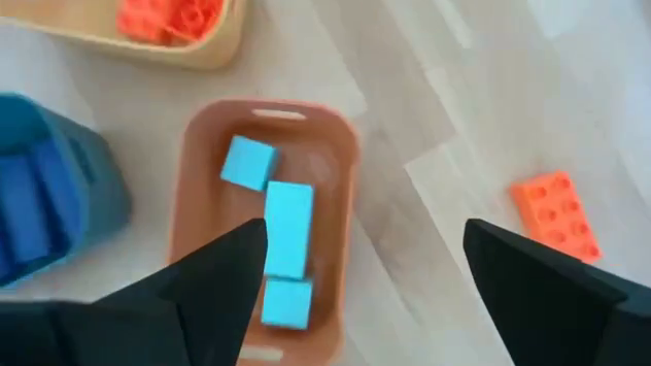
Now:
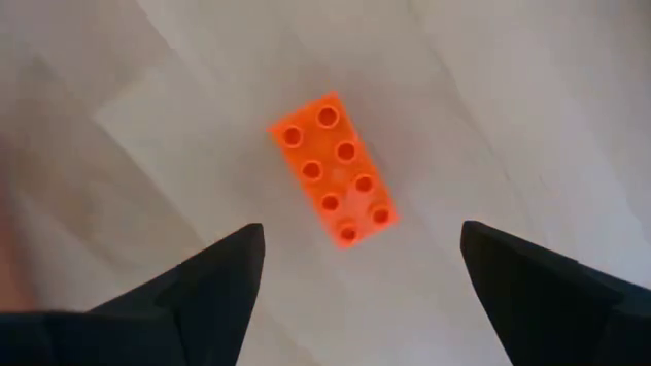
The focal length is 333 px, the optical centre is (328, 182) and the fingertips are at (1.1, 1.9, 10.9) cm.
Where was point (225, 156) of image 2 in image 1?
[479, 201]
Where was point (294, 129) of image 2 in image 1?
[542, 188]
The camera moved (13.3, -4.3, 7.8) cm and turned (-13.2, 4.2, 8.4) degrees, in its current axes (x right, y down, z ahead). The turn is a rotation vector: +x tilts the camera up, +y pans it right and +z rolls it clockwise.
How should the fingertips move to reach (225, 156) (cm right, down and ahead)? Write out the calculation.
In image 1: (479, 201)
Lens distortion: small
Without the rotation = (479, 201) rotated by (13.2, -4.2, -8.4) degrees = (449, 104)
Parallax in x = 449 - 225 = 224 px
Pixels from centre = 449 - 328 = 121 px
Depth = (focal length × move right - pixels from centre × move ahead) / parallax = (333 × 13.3 - 121 × 7.8) / 224 = (4428.9 - 943.8) / 224 = 3485.1 / 224 = 15.6 cm
Right of the camera = (x - centre x) × depth / focal length = (225 - 328) × 15.6 / 333 = -4.8 cm
Down from the camera = (y - centre y) × depth / focal length = (156 - 182) × 15.6 / 333 = -1.2 cm
Offset = (right, down, depth) - fingertips = (-4.8, -1.2, 15.6) - (1.1, 1.9, 10.9) = (-5.9, -3.1, 4.7) cm
Would the fingertips close on that exact spot? no
